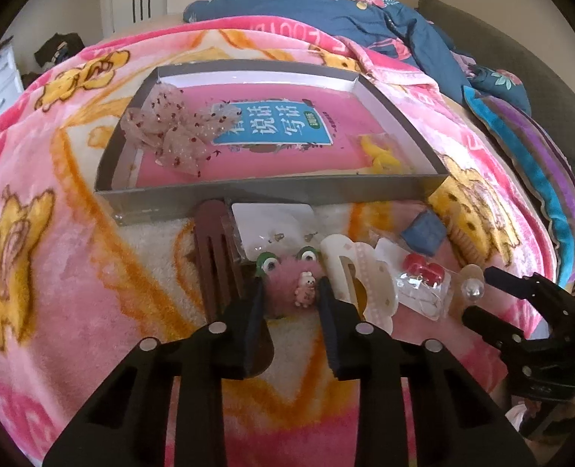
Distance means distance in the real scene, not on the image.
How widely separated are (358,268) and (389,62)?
53.1 centimetres

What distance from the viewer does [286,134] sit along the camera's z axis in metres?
0.217

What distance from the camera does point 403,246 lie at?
0.552 feet

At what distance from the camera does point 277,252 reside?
13.2 centimetres

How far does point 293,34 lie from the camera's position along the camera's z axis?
0.355m

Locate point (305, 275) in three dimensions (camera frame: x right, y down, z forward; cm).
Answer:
(0.9, 2.1, 11.2)

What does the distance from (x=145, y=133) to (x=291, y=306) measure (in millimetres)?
164

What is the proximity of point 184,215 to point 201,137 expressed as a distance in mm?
72

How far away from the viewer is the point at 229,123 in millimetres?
183

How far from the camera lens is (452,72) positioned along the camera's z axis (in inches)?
16.53

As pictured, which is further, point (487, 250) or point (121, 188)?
point (487, 250)

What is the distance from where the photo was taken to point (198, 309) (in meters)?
0.125

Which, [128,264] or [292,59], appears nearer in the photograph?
[128,264]

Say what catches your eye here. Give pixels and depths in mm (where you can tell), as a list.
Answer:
- fluffy pink frog hair clip (290, 286): 109 mm
- brown comb clip (214, 261): 131 mm
- white earring card (274, 226): 141 mm
- spotted mesh bow (170, 129)
- grey box tray (274, 200): 158 mm

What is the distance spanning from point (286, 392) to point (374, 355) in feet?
0.251

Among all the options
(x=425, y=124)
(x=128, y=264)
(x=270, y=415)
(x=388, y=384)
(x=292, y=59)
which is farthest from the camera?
(x=292, y=59)

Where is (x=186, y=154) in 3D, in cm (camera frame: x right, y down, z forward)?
(-7.5, -5.8, 15.3)

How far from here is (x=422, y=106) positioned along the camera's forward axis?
311 mm
